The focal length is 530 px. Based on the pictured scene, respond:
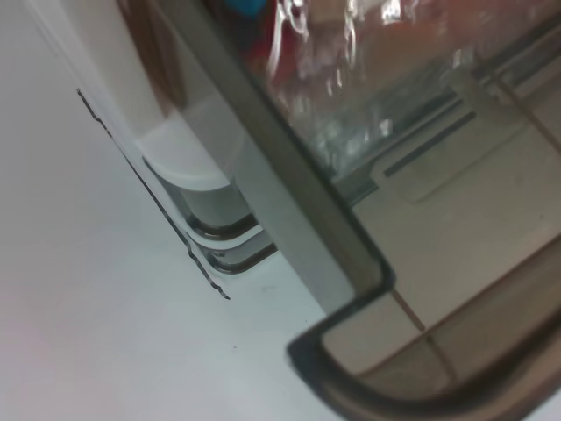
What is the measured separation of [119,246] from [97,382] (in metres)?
0.089

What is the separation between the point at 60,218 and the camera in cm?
36.3

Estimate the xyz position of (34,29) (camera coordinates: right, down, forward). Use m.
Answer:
(-0.172, -0.132, 0.380)

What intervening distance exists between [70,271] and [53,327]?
0.038 meters

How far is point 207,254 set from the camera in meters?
0.322

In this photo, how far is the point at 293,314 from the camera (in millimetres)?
345

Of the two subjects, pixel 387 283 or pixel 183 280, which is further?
pixel 183 280

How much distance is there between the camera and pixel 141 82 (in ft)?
0.455

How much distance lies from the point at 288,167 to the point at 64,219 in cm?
32.5

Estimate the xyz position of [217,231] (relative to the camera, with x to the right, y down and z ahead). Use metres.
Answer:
(-0.028, 0.007, 0.244)

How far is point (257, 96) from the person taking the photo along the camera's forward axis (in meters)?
0.075

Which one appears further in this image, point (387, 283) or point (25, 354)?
point (25, 354)

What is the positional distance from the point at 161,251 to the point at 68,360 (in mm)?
91

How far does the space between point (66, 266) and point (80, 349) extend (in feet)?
0.182

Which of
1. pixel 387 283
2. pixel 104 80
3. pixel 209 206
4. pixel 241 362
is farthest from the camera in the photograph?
pixel 241 362

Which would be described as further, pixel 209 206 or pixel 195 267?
pixel 195 267

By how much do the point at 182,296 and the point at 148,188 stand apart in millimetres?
77

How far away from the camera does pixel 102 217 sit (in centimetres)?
36.1

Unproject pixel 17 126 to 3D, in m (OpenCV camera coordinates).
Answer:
(-0.181, -0.062, 0.373)

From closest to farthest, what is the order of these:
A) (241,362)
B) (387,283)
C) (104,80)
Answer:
(387,283)
(104,80)
(241,362)

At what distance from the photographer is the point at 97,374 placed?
1.144 ft

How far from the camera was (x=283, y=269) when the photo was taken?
34.8cm

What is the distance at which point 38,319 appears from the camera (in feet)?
1.167
